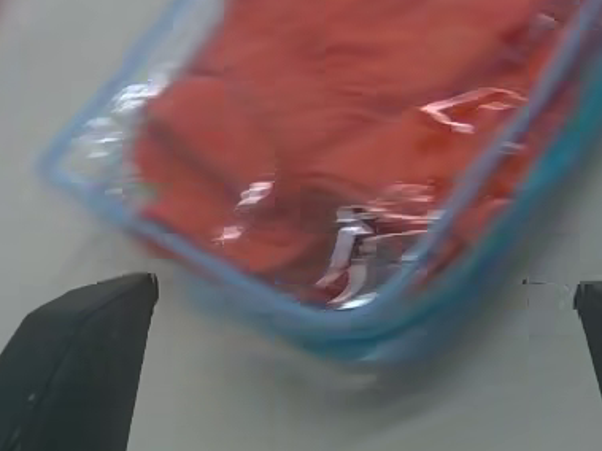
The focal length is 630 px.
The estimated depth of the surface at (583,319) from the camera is 3.9 inches.
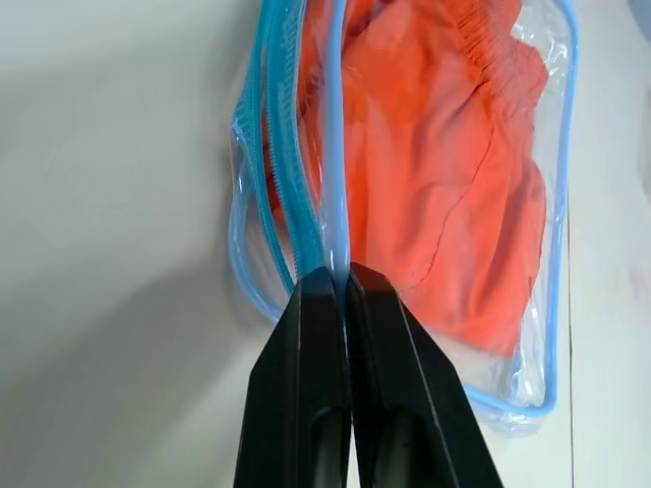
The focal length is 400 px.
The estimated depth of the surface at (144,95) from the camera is 4.9 inches.
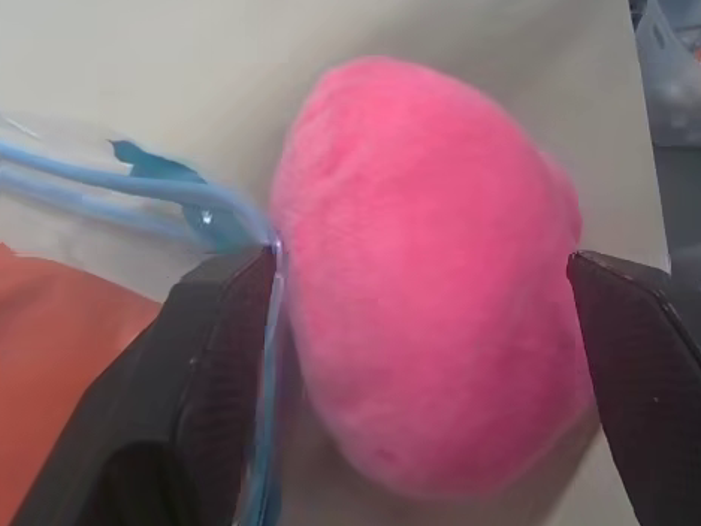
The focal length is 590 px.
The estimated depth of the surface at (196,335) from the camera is 2.7 inches.
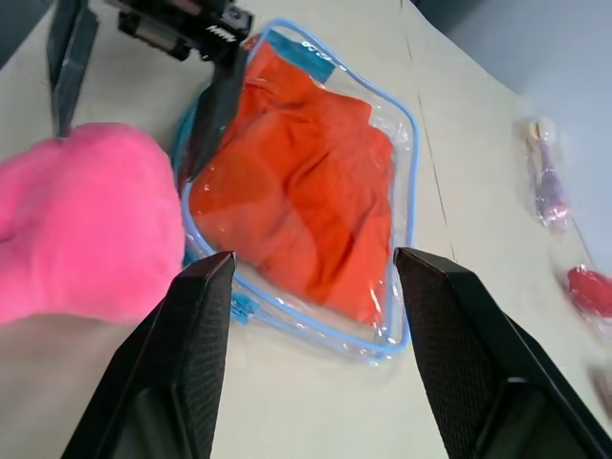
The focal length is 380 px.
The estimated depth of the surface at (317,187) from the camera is 11.1 inches.
